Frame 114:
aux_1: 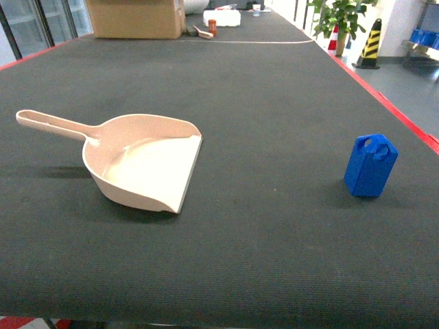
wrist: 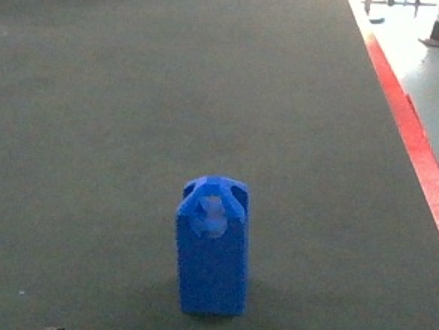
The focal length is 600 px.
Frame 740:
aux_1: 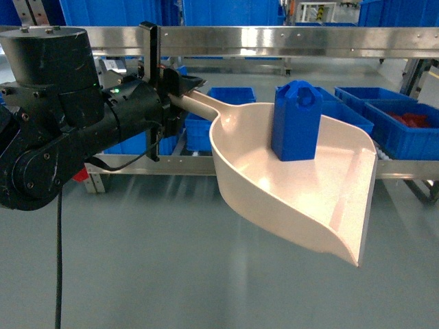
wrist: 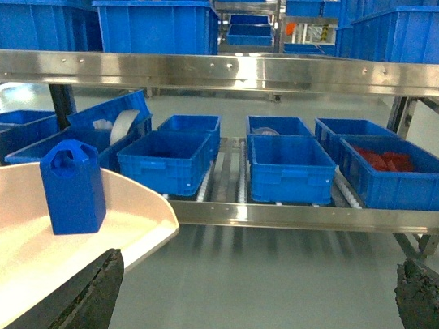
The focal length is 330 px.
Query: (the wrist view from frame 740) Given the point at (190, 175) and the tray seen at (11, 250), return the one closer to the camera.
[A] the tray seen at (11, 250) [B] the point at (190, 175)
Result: A
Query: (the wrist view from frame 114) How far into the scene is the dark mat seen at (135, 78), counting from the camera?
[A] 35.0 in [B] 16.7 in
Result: A
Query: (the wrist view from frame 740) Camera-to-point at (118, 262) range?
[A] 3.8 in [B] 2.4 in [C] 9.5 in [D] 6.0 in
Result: A
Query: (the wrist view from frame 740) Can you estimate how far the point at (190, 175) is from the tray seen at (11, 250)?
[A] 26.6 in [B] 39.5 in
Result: B
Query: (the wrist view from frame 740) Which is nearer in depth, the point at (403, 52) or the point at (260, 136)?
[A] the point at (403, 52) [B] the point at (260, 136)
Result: A
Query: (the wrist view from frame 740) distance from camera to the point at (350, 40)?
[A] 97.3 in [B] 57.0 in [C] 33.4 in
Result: B
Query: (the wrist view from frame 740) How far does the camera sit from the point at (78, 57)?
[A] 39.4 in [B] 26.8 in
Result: A
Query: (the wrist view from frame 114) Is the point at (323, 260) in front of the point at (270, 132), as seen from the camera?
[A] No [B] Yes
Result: B
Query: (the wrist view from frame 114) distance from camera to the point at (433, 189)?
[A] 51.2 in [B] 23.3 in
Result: B
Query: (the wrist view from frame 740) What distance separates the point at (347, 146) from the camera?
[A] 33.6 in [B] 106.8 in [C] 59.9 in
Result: C
